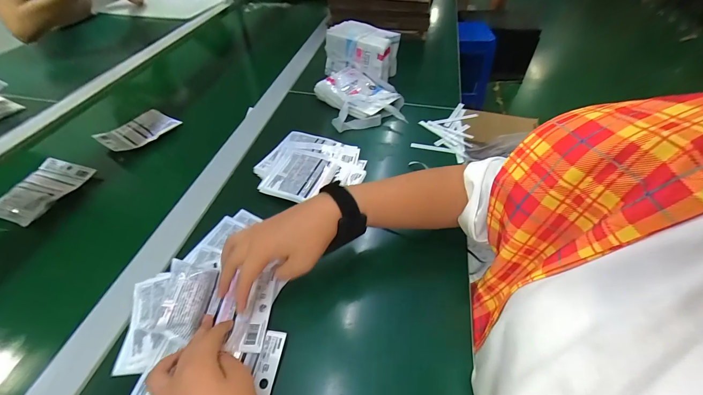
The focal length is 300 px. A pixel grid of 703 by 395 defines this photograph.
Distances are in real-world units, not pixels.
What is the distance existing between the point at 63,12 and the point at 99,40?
0.21 m

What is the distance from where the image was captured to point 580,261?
0.726 ft

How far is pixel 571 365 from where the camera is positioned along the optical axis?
19.5 centimetres

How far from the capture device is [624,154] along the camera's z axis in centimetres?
20.8

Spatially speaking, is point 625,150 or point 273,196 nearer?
point 625,150

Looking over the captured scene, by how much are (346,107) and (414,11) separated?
0.45 m

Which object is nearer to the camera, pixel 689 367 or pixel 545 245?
pixel 689 367

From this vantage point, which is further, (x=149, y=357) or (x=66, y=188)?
(x=66, y=188)

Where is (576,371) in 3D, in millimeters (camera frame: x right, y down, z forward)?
(143, 111, 192)

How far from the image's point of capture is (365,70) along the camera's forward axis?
692mm

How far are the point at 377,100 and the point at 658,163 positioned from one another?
1.661 feet

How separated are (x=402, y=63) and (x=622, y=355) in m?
1.00

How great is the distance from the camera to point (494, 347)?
26.9cm

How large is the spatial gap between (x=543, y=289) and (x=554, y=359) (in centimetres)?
4.8

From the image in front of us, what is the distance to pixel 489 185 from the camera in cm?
34.4

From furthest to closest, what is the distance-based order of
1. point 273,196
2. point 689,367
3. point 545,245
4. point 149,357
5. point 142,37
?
point 142,37 → point 273,196 → point 149,357 → point 545,245 → point 689,367

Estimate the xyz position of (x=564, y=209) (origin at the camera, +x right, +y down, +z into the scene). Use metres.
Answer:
(0.176, 0.010, 0.248)

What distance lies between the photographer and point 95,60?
90.2 cm

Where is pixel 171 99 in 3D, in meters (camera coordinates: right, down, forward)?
(-0.680, -0.369, 1.133)

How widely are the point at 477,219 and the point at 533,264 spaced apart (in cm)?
7.4

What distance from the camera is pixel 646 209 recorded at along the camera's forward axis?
0.19 meters

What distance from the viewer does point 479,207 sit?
0.35 metres

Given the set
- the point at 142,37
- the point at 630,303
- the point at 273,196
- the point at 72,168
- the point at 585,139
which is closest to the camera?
the point at 630,303
